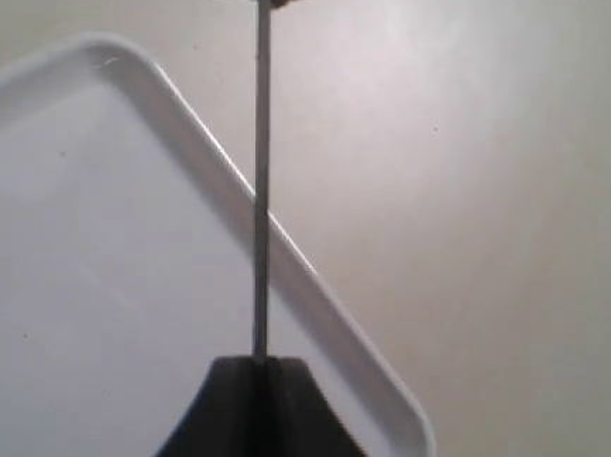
What is the depth value of point (x=422, y=58) (inches)? Leave out the unit. 18.0
Please identify which of point (x=411, y=112) and point (x=340, y=237) is nearest the camera. point (x=340, y=237)
If you measured straight from point (x=281, y=382) to point (x=45, y=258) with a ruler, what would you get (inches)? Leave out the unit. 7.3
Guess how far point (x=40, y=272) is from the lens. I need it in inches. Leave out the unit. 10.2
Is point (x=281, y=382) nearer the camera than point (x=45, y=258) is? (Y/N) Y
